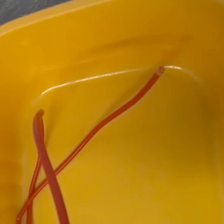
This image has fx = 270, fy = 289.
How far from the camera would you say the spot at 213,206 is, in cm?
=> 16.4 centimetres.
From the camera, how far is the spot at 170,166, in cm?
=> 17.4 centimetres.
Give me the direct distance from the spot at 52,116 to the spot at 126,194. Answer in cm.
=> 7.5 centimetres.
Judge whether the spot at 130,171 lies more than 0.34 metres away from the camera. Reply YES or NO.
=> NO.
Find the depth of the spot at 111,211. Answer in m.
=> 0.175 metres.
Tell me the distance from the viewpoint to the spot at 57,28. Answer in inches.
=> 5.8 inches.
